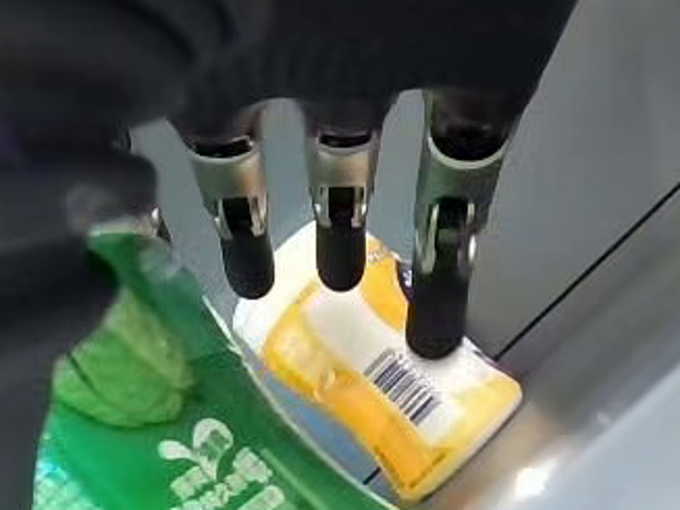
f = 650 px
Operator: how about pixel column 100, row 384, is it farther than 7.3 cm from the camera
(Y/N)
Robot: Y.
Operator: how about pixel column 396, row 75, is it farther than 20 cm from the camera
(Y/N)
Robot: N.
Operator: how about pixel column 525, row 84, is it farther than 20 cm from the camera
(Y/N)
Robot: N.
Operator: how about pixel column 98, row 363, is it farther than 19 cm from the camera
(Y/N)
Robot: N.
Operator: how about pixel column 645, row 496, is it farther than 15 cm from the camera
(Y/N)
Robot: N.
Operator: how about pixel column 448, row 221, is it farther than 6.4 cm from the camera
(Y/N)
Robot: Y.
